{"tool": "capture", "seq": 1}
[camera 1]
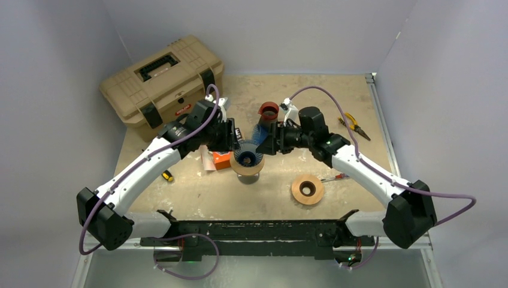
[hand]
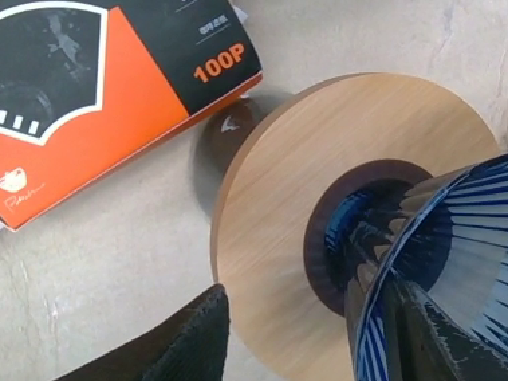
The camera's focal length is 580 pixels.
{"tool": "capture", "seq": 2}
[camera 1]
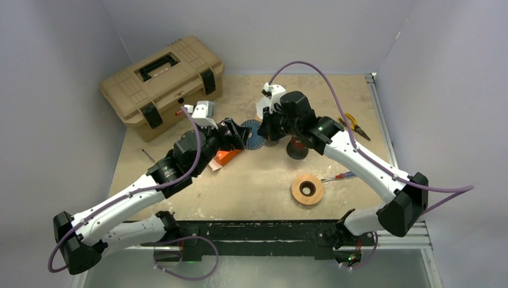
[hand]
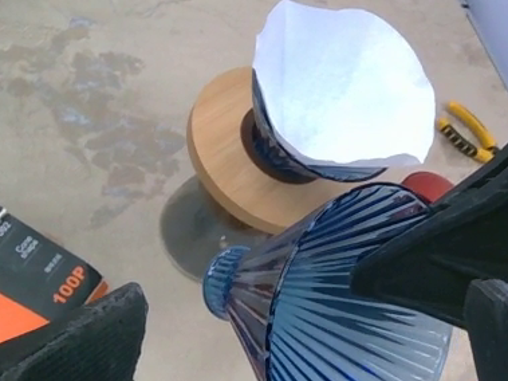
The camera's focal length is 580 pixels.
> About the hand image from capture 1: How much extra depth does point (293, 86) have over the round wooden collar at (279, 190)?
14.1 centimetres.
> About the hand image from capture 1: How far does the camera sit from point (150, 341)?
10.5 centimetres.
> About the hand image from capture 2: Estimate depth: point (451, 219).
18.6 centimetres.
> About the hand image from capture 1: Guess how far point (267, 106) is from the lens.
32.7 centimetres.
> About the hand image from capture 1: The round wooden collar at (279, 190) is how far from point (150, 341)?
9.3 centimetres.
